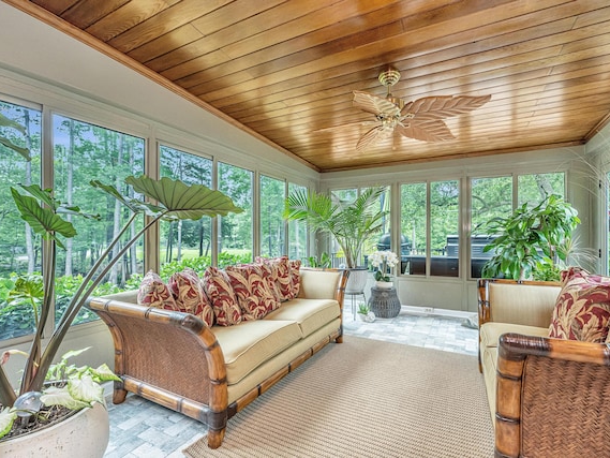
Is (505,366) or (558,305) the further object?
(558,305)

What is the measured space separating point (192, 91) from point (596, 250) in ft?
16.2

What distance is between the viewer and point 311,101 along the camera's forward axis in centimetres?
281

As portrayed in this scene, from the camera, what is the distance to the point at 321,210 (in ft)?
13.8

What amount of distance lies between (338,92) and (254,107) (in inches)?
34.5

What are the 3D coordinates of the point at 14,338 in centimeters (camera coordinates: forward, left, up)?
(190, 181, -68)

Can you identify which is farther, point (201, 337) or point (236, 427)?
point (236, 427)

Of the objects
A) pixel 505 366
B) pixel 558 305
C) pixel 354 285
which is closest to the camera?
pixel 505 366

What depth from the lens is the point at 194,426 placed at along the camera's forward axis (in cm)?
186

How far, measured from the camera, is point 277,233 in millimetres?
4395

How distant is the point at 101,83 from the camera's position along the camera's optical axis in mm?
2142

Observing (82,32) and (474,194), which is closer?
(82,32)

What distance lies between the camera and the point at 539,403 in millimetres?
1100

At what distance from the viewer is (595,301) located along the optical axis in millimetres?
1337

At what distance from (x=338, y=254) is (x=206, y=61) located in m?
3.21

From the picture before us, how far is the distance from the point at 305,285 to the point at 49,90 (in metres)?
2.66

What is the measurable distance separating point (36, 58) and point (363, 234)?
3663mm

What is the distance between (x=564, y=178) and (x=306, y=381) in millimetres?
4244

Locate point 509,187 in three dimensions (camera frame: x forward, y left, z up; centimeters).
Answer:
(430, -290, 59)

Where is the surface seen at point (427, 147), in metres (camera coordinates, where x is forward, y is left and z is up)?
(4.13, -1.66, 1.11)

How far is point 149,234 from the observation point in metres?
2.64

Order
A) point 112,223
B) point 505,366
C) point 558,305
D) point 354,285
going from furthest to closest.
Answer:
point 354,285
point 112,223
point 558,305
point 505,366

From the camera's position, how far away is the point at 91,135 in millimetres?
2310
